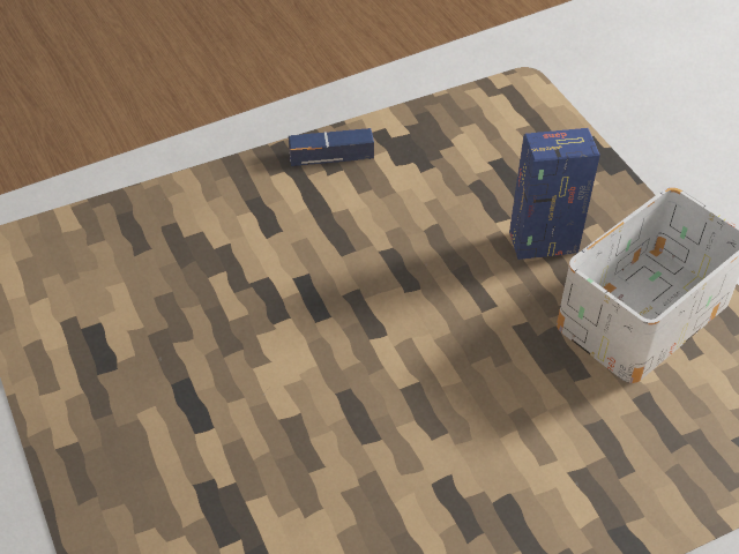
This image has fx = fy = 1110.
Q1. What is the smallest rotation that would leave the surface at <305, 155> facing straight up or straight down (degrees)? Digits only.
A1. 89

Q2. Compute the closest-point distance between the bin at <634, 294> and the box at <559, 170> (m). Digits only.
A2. 0.026

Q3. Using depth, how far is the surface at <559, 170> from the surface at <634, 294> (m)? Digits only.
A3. 0.091

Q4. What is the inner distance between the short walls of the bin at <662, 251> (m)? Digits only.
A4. 0.089

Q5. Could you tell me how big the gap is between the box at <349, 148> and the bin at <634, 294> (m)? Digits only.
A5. 0.170

